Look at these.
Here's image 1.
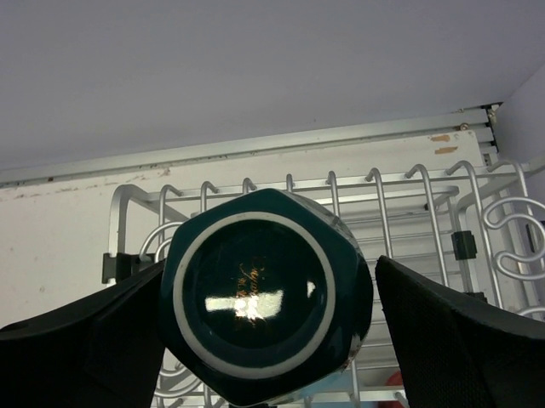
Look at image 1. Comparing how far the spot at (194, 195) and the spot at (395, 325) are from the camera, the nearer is the spot at (395, 325).
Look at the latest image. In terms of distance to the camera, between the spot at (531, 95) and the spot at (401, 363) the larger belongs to the spot at (531, 95).
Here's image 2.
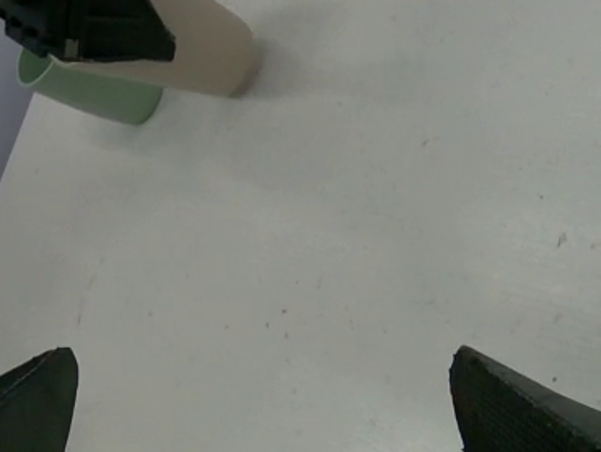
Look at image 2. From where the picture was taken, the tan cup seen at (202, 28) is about 17.0in away.
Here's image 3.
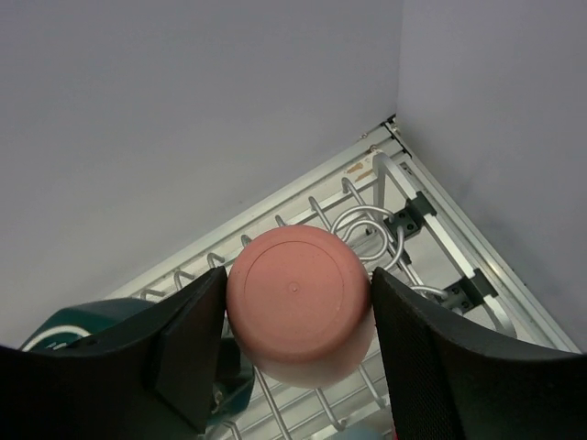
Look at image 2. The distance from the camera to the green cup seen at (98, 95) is 20.7in.
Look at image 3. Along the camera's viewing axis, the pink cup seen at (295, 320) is 5.1in out.
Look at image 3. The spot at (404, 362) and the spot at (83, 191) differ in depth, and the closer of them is the spot at (404, 362).
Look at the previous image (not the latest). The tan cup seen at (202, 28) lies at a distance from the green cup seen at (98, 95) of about 5.5in.
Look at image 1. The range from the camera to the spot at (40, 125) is 16.5in.
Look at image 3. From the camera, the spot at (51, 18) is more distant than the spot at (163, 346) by 6.3in.
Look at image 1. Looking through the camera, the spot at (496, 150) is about 19.0in away.
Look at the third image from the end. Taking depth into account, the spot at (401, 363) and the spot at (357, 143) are 16.1in apart.
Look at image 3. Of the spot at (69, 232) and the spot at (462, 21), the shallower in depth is the spot at (462, 21).
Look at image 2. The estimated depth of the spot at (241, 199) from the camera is 18.2in.
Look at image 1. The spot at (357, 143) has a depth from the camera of 18.9in.
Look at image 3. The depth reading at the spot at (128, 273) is 21.1in.
